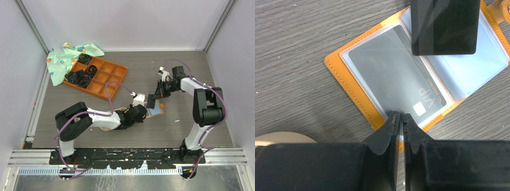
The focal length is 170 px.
end effector lateral offset to the grey VIP card at (x=394, y=76) (cm; use signs: + is right): -0.6
the orange card holder at (x=354, y=91) left or right of hand: left
gap fingertips the black card at (x=444, y=26) (cm): 8.4
